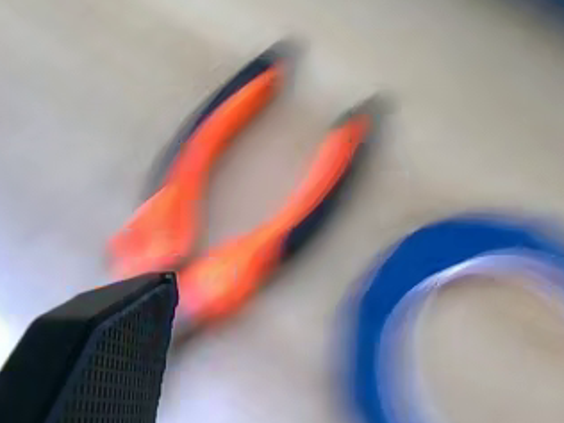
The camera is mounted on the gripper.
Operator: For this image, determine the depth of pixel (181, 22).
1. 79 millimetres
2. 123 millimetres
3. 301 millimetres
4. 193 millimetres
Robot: 3.
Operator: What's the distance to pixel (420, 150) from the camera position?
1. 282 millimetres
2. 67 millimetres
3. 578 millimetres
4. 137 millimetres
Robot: 1.
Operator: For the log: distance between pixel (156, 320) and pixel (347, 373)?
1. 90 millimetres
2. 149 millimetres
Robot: 2.
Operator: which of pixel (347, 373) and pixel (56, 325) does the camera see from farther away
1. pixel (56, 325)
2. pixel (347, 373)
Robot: 2.
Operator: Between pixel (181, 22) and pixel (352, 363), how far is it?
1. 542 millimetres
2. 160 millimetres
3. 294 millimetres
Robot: 2.
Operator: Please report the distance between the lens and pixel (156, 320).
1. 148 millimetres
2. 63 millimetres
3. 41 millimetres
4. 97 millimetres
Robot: 4.
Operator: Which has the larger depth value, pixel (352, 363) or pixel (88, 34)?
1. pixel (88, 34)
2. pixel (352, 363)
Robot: 1.
